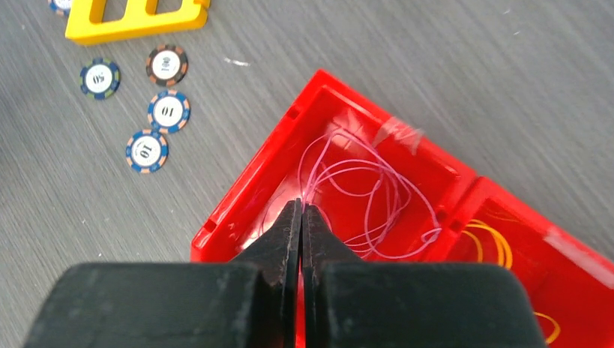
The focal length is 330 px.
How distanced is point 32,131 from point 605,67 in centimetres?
51.9

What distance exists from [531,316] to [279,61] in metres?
0.290

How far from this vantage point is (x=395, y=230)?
266 mm

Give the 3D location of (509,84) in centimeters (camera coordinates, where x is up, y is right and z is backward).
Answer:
(7.7, 17.4, -27.5)

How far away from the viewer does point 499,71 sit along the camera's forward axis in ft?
0.908

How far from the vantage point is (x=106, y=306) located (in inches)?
1.25

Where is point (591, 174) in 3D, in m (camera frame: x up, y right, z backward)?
(0.000, 0.235, -0.264)

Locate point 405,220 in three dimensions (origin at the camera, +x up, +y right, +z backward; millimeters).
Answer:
(-38, 81, -266)

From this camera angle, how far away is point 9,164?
308 millimetres

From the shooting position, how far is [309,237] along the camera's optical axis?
10.0 centimetres

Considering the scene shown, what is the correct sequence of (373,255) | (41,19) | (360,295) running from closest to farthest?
(360,295), (373,255), (41,19)

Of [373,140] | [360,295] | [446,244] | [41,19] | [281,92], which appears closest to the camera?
[360,295]

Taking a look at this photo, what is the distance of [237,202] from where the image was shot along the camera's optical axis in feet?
0.678

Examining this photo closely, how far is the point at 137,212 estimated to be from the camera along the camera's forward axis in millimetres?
294

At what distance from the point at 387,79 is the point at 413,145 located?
0.107 meters

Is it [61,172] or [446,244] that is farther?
[61,172]

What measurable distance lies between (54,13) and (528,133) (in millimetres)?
456

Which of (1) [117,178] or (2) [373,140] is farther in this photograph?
(1) [117,178]

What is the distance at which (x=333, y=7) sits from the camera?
29.3cm

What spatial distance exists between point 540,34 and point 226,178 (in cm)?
30.1

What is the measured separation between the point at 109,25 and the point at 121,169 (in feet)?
0.436

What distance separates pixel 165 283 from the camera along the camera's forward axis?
33mm

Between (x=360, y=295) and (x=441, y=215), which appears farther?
(x=441, y=215)
